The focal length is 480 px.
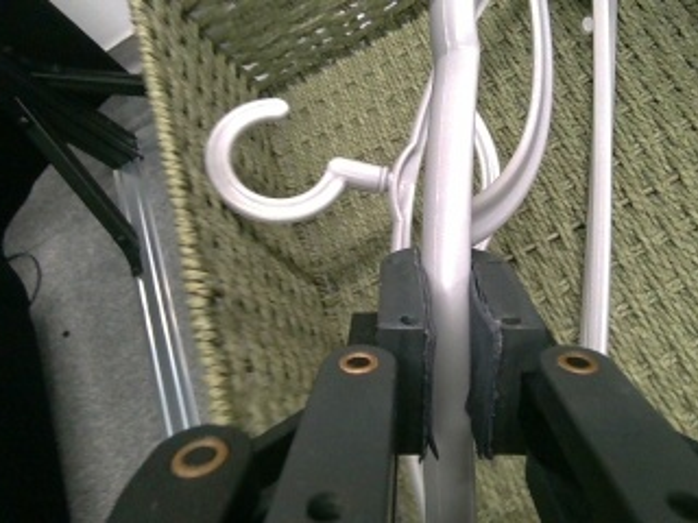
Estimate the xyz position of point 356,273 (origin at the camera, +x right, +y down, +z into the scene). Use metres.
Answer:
(0.005, 0.007, 0.262)

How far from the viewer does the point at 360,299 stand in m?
0.26

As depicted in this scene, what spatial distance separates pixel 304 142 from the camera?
303 millimetres

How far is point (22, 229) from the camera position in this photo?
1303 millimetres

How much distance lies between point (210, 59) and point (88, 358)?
3.327 ft

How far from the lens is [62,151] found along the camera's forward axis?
1063 millimetres

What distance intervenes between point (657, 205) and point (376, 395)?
0.697ft

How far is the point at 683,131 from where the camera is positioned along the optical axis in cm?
21.9

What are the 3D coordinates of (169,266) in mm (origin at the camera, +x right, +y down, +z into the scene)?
(-398, 12, 1097)

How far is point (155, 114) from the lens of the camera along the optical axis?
18.9 cm

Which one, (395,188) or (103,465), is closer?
(395,188)

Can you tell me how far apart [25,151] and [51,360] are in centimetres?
46.7

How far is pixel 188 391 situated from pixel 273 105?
87.7 centimetres

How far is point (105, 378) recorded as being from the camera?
3.476ft

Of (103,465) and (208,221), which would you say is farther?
(103,465)

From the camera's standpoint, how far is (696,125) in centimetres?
21.6

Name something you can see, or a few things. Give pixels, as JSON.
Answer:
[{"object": "grey hanger", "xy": [452, 164]}]
